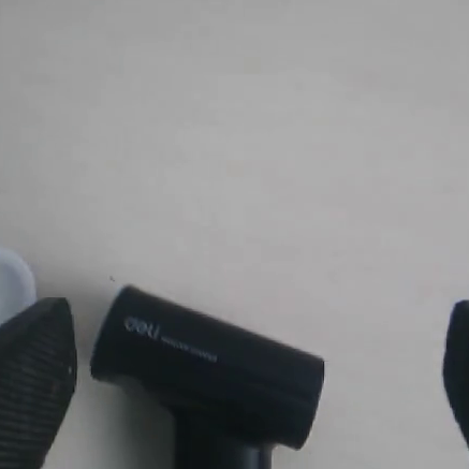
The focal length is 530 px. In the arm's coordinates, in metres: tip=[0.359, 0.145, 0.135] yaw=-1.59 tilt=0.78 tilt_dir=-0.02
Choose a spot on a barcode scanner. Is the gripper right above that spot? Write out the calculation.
Barcode scanner: pixel (240, 391)
Spot straight below the gripper: (255, 379)
Gap right in the picture ≈ -0.006 m
Gap up in the picture ≈ -0.005 m
Picture right, in the arm's axes = (cos(yaw), sin(yaw)) = (cos(-1.59), sin(-1.59)) = (-0.019, -1.000)
Picture up, in the arm's axes = (-sin(yaw), cos(yaw)) = (1.000, -0.019)
Move = gap right * picture right + gap up * picture up = -0.006 * (-0.019, -1.000) + (-0.005) * (1.000, -0.019) = (-0.005, 0.006) m
New position = tip + move = (0.359, 0.145) + (-0.005, 0.006) = (0.354, 0.151) m
Distance to move = sqrt((-0.005)^2 + 0.006^2) = 0.008 m
Lined up (within 0.02 m)? 0.008 < 0.02, so yes
